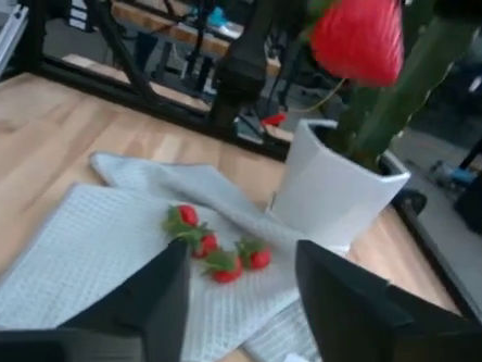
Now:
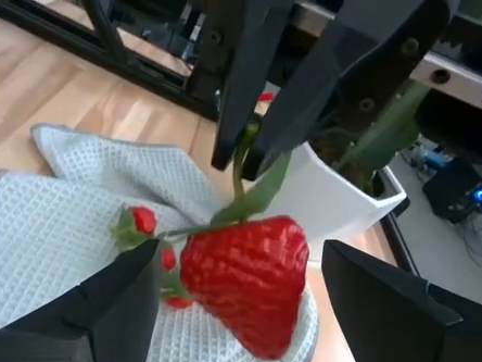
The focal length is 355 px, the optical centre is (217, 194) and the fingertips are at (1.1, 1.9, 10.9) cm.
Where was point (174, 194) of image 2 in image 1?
[208, 197]
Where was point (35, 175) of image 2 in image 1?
[99, 186]
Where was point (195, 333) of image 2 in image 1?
[241, 298]
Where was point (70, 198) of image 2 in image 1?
[127, 202]
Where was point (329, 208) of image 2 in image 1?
[341, 190]
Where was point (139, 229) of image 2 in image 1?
[185, 221]
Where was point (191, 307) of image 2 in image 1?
[236, 278]
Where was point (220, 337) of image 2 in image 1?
[263, 301]
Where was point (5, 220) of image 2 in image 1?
[80, 219]
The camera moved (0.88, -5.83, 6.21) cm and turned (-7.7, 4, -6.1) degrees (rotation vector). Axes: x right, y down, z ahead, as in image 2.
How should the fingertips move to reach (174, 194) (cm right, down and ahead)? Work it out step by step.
In image 1: (208, 197)
Lens distortion: small
With the camera's turn undone = (208, 197) rotated by (7.7, -4, 6.1) degrees = (185, 147)
Disparity in y = 147 - 194 = -47 px
Pixels from centre = 147 - 194 = -47 px
Depth = (focal length * move down - pixels from centre * move ahead) / disparity = (355 * (-5.83) - (-47) * 6.21) / (-47) = (-2069.65 - (-291.87)) / (-47) = -1777.78 / (-47) = 37.8 cm
Right of the camera = (x - centre x) * depth / focal length = (174 - 217) * 37.8 / 355 = -4.6 cm
Down from the camera = (y - centre y) * depth / focal length = (194 - 194) * 37.8 / 355 = 0.0 cm
Offset = (right, down, depth) - fingertips = (-4.6, 0.0, 37.8) - (1.1, 1.9, 10.9) = (-5.7, -1.9, 26.9) cm
Would closing now pinch that exact spot? no
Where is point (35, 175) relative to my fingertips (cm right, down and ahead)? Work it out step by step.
In image 1: (99, 186)
Lens distortion: small
With the camera's turn undone = (99, 186) rotated by (7.7, -4, 6.1) degrees = (73, 123)
Disparity in y = 123 - 175 = -52 px
Pixels from centre = 123 - 194 = -71 px
Depth = (focal length * move down - pixels from centre * move ahead) / disparity = (355 * (-5.83) - (-71) * 6.21) / (-52) = (-2069.65 - (-440.91)) / (-52) = -1628.74 / (-52) = 31.3 cm
Right of the camera ≈ -16.3 cm
Down from the camera ≈ -1.7 cm
Offset = (right, down, depth) - fingertips = (-16.3, -1.7, 31.3) - (1.1, 1.9, 10.9) = (-17.4, -3.6, 20.4) cm
Would closing now pinch that exact spot? no
